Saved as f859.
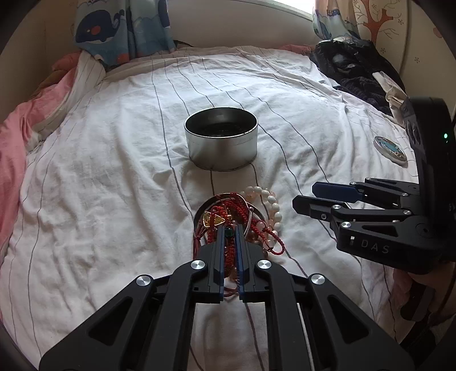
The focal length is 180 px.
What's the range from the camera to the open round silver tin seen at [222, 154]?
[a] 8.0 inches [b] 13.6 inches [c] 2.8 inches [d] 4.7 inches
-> a
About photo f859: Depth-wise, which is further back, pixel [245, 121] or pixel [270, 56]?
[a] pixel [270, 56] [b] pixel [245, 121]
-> a
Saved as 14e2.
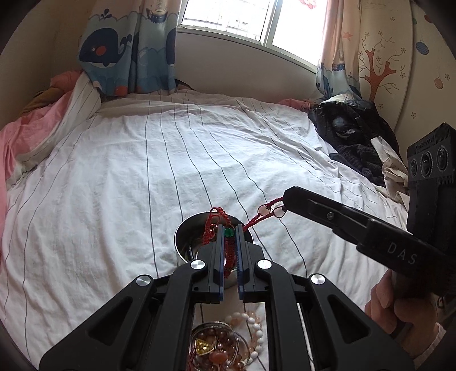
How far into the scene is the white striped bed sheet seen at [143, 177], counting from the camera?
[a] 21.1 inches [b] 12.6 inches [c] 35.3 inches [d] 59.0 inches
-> b
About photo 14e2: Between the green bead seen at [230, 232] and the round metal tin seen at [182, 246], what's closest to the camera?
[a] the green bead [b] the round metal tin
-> a
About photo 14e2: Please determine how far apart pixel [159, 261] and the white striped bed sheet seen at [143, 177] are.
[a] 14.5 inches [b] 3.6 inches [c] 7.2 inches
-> c
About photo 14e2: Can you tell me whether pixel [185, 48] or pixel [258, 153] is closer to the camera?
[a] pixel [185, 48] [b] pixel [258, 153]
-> b
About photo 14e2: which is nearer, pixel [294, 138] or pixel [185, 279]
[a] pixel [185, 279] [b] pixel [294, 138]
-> a
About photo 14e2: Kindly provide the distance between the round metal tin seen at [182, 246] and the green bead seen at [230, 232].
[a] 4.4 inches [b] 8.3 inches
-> a
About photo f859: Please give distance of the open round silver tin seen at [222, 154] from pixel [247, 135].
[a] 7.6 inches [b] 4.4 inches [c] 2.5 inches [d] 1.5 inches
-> d
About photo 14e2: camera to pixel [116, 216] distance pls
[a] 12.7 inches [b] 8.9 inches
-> b
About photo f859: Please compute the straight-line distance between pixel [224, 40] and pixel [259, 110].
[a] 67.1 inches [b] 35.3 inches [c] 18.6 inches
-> b
